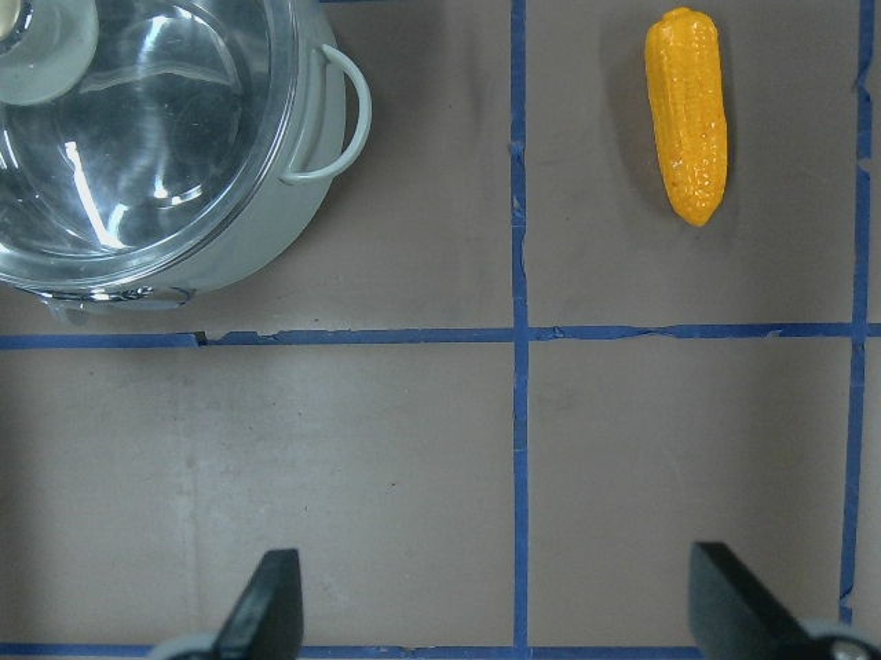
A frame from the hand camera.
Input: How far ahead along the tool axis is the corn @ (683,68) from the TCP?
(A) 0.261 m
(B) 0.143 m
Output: A
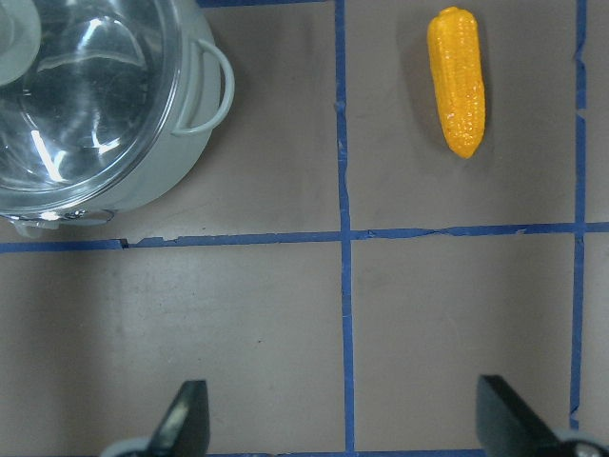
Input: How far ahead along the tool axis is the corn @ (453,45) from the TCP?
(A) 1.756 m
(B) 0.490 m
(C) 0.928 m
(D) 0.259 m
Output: D
